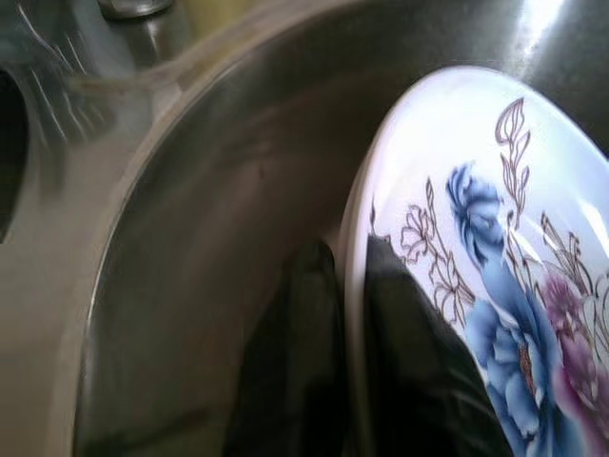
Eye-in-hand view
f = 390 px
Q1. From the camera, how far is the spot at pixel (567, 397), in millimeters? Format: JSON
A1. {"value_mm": 138}

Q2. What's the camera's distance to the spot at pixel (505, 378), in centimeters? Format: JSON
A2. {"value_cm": 13.0}

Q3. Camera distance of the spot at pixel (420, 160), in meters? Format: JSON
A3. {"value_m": 0.133}

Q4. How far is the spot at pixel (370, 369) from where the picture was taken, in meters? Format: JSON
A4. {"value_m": 0.068}

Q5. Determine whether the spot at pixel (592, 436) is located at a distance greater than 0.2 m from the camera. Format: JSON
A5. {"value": false}

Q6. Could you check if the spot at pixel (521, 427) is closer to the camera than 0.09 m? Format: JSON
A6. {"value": false}

